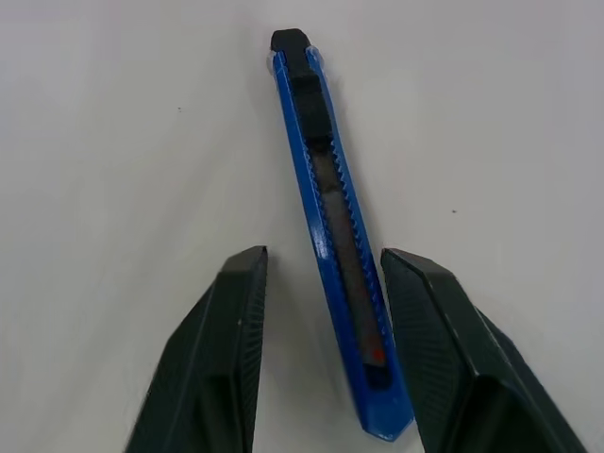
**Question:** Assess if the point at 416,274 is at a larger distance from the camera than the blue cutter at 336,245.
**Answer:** no

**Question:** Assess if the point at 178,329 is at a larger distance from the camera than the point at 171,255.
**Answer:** no

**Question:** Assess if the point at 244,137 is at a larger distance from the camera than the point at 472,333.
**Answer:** yes

